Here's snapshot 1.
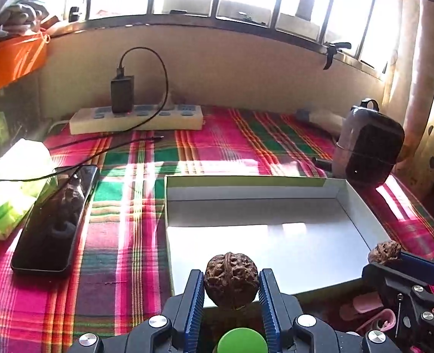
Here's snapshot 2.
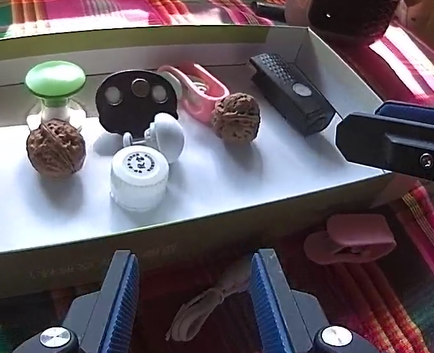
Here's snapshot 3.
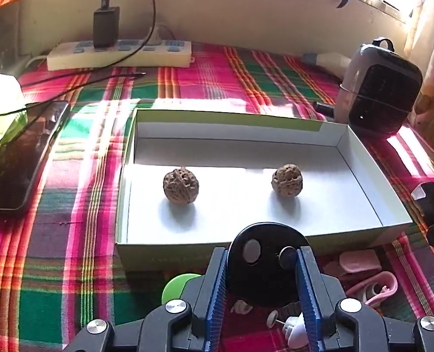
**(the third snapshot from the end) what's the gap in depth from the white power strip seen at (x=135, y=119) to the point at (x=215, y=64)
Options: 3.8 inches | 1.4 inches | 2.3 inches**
3.8 inches

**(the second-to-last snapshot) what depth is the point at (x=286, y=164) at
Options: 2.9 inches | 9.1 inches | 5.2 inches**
9.1 inches

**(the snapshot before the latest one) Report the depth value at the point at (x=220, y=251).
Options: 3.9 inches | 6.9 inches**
6.9 inches

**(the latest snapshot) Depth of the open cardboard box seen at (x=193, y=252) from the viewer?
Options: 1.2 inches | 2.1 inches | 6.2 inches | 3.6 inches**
6.2 inches

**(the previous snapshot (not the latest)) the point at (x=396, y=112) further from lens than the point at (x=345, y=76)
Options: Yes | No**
No

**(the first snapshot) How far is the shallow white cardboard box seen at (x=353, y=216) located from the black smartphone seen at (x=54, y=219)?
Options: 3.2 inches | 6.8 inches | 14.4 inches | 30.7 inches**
14.4 inches

